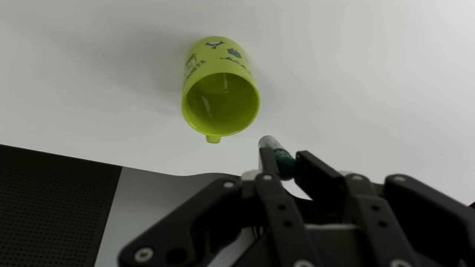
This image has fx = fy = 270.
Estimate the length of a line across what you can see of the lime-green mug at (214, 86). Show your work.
Physical span ≈ 12.1 cm
Endpoints: (200, 40), (230, 135)
Apparent span = sqrt((230 - 200)^2 + (135 - 40)^2) = 100 px
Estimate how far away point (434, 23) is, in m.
0.361
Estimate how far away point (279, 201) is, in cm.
10.2
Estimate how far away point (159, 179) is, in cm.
98.2
